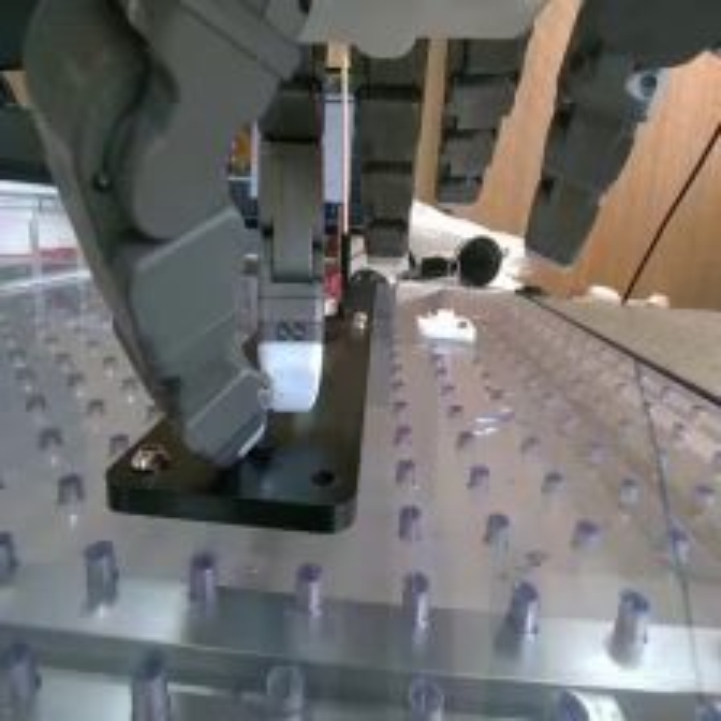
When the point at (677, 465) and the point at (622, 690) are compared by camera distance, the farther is the point at (677, 465).
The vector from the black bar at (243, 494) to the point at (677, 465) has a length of 16 cm.
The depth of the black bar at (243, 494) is 12 cm.
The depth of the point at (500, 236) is 127 cm.
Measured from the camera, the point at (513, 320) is 39 cm away.
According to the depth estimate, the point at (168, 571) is 10 cm from the camera.
